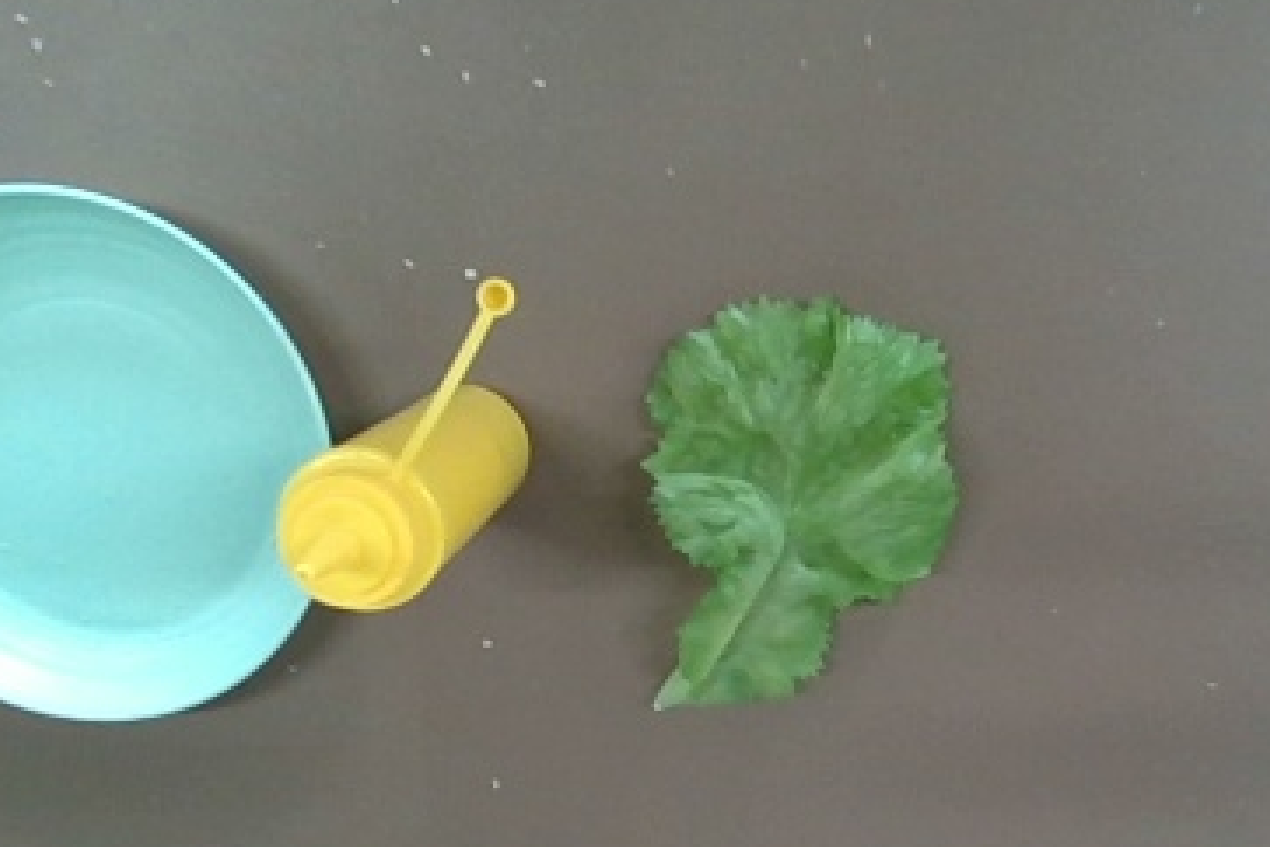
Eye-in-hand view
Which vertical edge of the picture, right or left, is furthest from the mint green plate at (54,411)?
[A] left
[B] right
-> [B] right
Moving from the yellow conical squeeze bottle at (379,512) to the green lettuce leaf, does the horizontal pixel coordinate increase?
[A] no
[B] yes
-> [B] yes
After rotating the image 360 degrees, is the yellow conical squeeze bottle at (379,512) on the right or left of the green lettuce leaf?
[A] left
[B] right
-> [A] left
